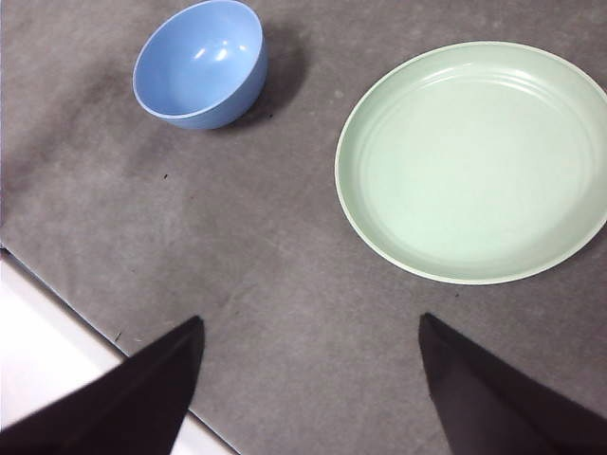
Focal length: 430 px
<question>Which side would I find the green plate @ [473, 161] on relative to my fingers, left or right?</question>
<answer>The lateral correction needed for the green plate @ [473, 161] is to the right.</answer>
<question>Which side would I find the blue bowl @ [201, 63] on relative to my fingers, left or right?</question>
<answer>The lateral correction needed for the blue bowl @ [201, 63] is to the left.</answer>
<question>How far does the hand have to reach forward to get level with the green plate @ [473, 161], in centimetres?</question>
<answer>The approach depth from the fingertips to the green plate @ [473, 161] is about 22.9cm.</answer>
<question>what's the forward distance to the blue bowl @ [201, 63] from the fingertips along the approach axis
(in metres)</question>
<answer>In the pointing direction, the distance still to close between the jaws and the blue bowl @ [201, 63] is 0.377m.</answer>
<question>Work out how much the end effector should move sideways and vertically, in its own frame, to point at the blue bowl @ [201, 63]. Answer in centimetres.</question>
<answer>To line the gripper up with the blue bowl @ [201, 63] in its own frame, it should move 11.5cm to the left and 6.8cm up.</answer>
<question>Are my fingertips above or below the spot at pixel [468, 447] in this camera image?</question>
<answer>In the camera image, the fingertips are above the spot at pixel [468, 447].</answer>
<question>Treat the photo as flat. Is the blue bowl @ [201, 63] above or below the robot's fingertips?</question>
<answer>In the photo, the blue bowl @ [201, 63] is above the robot's fingertips.</answer>
